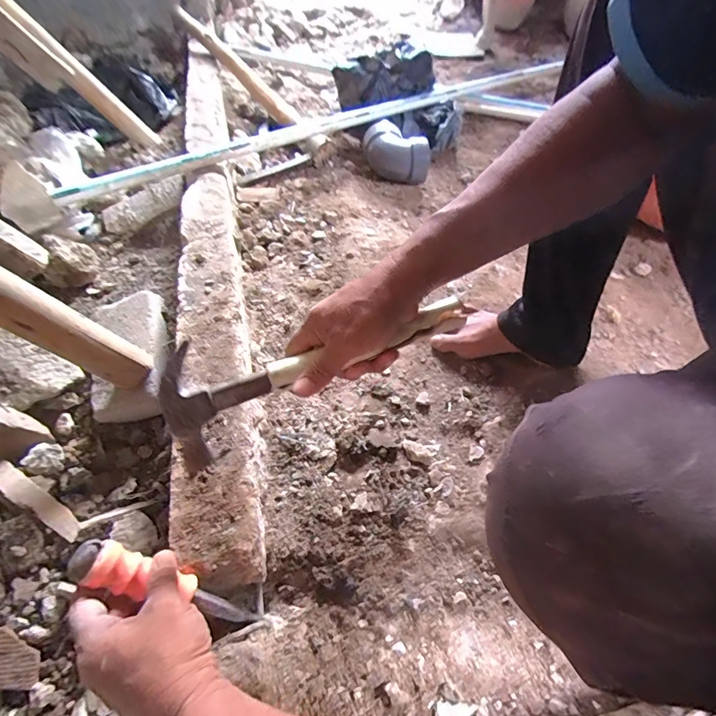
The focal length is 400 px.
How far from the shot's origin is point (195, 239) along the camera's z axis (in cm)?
61.6

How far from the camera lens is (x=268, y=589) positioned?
43.2cm

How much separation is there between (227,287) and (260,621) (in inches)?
16.30

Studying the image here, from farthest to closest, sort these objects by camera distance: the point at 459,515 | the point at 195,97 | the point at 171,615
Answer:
the point at 195,97 → the point at 459,515 → the point at 171,615

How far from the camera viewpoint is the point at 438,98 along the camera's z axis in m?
0.961

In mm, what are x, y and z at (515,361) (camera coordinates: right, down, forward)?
(252, 6, 634)

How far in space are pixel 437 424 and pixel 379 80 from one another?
79.1 cm

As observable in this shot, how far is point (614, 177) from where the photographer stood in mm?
314

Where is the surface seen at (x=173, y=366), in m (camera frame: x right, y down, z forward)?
(-0.145, 0.006, 0.312)

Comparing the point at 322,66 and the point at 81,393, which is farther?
the point at 322,66

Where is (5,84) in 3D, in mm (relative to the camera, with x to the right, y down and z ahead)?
(-893, -694, 1003)

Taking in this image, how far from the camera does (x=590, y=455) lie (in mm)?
164

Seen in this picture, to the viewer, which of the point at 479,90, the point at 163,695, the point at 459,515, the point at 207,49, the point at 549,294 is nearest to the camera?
the point at 163,695

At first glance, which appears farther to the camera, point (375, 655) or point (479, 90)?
point (479, 90)

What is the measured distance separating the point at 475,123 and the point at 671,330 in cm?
73.1

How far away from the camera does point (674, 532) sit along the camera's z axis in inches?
5.54

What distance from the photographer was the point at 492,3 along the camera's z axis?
3.965ft

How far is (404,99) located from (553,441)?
38.49 inches

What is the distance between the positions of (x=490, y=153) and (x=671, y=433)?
99.9cm

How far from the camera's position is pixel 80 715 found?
1.253 ft

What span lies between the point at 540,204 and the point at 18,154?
0.838 meters

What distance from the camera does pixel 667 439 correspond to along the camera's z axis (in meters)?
0.159

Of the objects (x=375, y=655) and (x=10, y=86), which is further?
(x=10, y=86)
